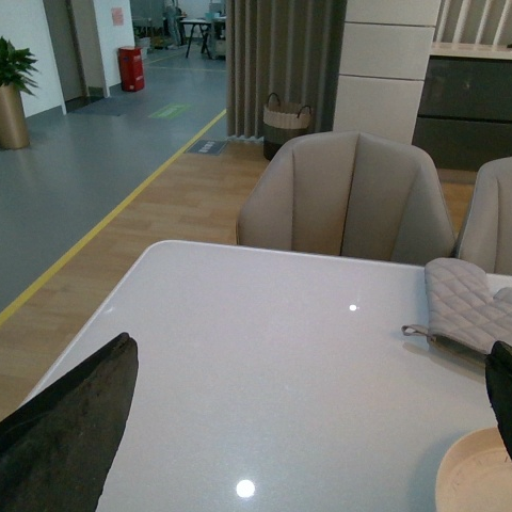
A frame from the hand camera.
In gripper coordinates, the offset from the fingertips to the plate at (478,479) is 0.202 metres to the right, 0.335 metres down and 0.182 metres forward.
